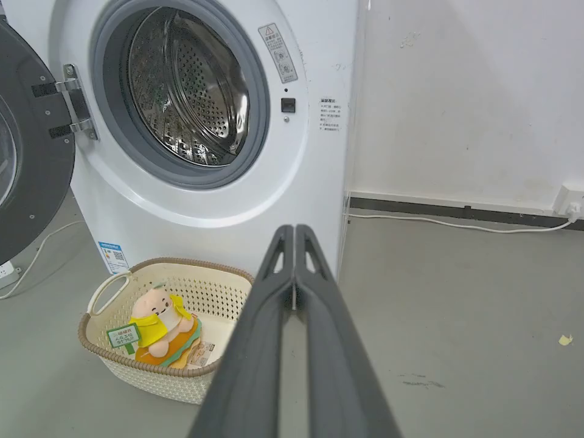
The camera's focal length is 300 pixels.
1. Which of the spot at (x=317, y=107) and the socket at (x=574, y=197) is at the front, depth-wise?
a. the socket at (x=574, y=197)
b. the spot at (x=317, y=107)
b
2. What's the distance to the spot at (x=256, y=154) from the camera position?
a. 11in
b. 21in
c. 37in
b
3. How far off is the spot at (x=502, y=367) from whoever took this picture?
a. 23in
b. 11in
a
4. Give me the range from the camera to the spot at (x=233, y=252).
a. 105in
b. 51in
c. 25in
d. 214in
c
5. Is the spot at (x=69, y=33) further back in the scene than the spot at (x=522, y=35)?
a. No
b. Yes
a
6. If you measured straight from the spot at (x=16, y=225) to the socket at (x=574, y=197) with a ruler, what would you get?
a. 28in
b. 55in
b
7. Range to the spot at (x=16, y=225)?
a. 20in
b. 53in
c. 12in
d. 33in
a
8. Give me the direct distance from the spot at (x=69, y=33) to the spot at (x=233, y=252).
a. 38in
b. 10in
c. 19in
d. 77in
c
